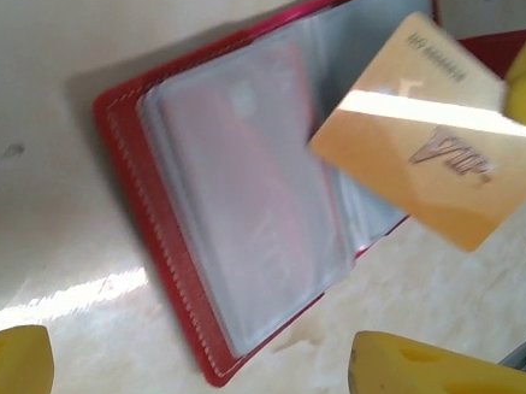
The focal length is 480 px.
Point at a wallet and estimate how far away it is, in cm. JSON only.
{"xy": [252, 225], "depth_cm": 15.4}
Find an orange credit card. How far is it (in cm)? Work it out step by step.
Pixel: (420, 131)
Edges: (392, 202), (495, 76)
Apparent size = √((495 − 392)² + (202 − 76)²) = 163 px
Real size ≈ 5.3 cm
Depth = focal length × real size / apparent size = 480 × 5.3 / 163 = 15.6 cm
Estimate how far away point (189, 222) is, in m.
0.141
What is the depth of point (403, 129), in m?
0.158
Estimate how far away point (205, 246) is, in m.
0.145
